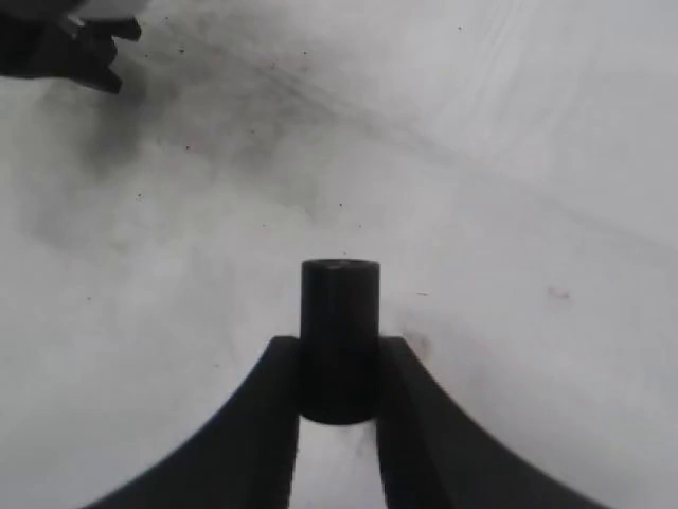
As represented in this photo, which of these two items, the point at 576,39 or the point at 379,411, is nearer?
the point at 379,411

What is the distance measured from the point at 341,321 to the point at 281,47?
0.205 metres

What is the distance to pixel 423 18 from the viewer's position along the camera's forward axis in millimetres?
287

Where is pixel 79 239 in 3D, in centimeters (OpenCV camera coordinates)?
(-11.9, 0.3, 24.0)

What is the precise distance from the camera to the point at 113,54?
0.232m

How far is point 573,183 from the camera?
0.277m

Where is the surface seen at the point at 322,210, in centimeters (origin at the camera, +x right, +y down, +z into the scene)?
(-0.9, -1.1, 25.7)

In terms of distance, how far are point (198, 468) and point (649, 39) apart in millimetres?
338

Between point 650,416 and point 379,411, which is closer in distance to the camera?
point 379,411

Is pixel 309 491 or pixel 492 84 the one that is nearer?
pixel 309 491

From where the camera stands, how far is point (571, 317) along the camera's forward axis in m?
0.261

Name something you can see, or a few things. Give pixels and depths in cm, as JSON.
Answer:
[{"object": "black sleeve", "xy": [339, 318], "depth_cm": 10.6}]

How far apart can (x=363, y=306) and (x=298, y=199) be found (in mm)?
153

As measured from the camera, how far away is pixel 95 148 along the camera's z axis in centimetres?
24.9

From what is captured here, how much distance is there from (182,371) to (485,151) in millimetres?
185

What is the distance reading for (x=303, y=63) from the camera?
0.895 ft

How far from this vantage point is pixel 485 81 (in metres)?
0.284

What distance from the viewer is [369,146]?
0.877 feet
